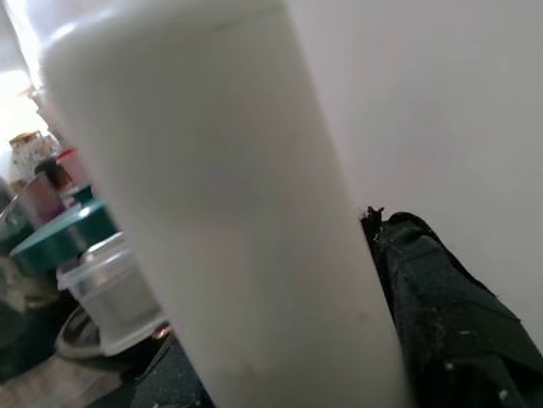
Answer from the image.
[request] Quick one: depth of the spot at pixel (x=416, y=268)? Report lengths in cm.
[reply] ~6.9 centimetres
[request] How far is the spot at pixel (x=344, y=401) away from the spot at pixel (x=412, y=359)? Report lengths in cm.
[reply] ~1.1 centimetres
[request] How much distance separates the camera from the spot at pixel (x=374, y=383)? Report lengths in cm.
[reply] ~6.0 centimetres
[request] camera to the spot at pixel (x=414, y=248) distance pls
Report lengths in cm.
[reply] ~7.4 centimetres
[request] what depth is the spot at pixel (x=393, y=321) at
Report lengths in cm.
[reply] ~6.6 centimetres
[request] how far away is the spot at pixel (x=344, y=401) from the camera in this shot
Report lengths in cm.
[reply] ~5.9 centimetres
